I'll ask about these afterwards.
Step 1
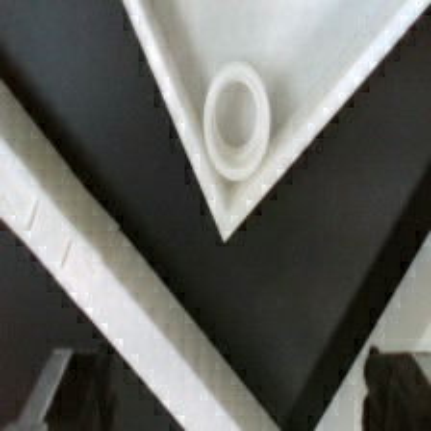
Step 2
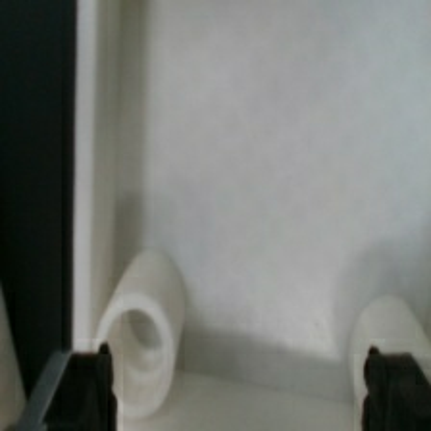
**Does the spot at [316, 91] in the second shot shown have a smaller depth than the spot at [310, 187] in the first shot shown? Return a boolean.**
true

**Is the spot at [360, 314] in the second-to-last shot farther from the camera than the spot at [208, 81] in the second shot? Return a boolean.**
true

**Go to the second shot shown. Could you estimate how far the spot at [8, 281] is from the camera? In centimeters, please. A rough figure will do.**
15 centimeters

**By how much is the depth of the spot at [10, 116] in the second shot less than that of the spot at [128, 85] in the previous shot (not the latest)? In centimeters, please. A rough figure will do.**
3 centimeters

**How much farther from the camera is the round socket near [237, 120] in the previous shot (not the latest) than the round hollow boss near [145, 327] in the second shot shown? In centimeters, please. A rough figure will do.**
4 centimeters

